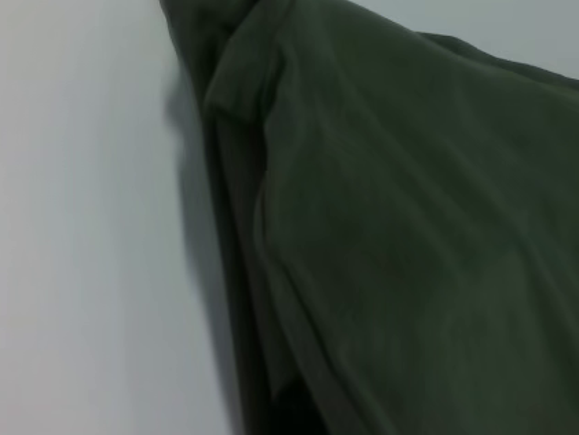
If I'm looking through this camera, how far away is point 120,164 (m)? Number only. 0.24
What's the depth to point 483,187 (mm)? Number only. 296
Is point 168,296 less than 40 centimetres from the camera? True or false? true
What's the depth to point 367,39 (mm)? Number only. 297
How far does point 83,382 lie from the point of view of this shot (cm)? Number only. 20
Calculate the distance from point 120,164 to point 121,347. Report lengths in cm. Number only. 6
